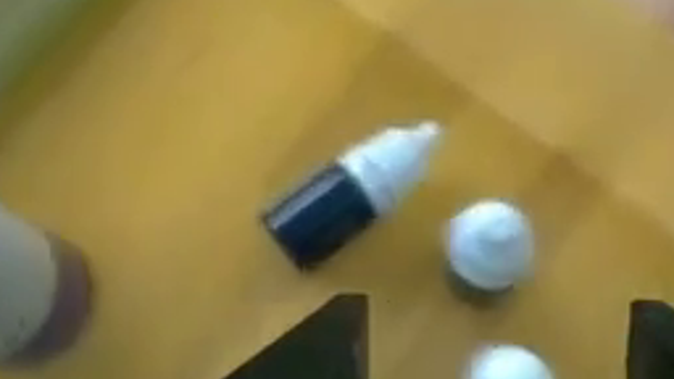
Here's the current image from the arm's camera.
Moving the white cap at pixel (491, 235) away from the photo's centre by pushing: which side is the pusher on, right or left?
a: left b: right
a
Between saying the white cap at pixel (491, 235) is on the photo's right and saying it is on the photo's left, which is the mistake, the second or the first?
a: the second b: the first
a
